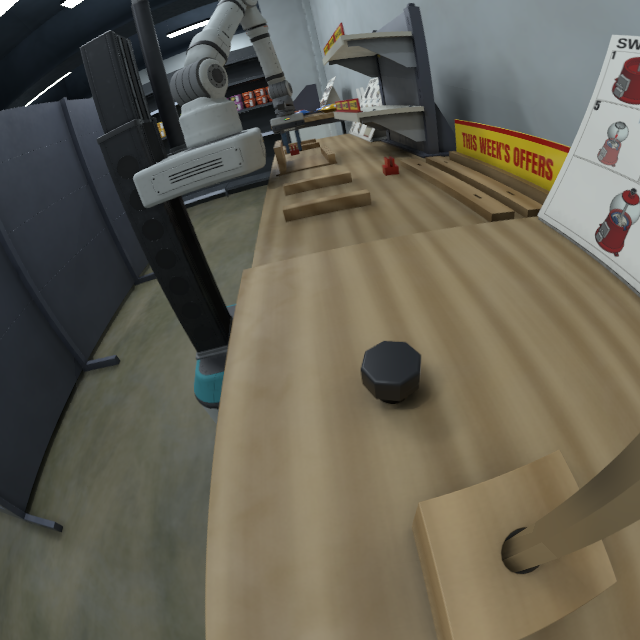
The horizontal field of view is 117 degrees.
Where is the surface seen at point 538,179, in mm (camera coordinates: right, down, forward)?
(359, -231, 393)

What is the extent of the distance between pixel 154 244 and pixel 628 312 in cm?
89.5

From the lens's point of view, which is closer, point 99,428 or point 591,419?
point 591,419

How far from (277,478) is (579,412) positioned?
6.84 inches

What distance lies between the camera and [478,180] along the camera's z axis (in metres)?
0.47

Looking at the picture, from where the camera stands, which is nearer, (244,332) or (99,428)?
(244,332)

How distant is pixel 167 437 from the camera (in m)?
1.06

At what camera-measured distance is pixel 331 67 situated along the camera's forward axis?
230.6 cm

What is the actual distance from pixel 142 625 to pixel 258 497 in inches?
39.52

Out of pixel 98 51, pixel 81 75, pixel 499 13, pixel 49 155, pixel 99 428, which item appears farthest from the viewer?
pixel 81 75

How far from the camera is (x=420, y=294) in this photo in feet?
0.79

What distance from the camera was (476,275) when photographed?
0.813 ft

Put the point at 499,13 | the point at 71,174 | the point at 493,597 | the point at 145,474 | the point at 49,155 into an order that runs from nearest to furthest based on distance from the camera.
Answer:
the point at 493,597 < the point at 499,13 < the point at 145,474 < the point at 49,155 < the point at 71,174

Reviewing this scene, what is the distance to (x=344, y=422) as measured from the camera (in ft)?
0.55

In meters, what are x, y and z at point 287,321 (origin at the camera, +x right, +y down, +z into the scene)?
(-0.026, 0.001, 0.248)

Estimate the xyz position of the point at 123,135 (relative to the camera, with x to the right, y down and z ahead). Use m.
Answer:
(-0.452, -0.425, 0.537)

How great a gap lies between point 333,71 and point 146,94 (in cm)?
237.8

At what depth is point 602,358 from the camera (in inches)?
5.96

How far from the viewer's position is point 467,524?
0.262 feet

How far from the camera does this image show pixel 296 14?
2284 millimetres

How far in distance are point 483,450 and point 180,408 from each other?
125.2 centimetres

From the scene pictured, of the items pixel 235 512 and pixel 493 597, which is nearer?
pixel 493 597

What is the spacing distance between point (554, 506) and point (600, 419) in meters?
0.09
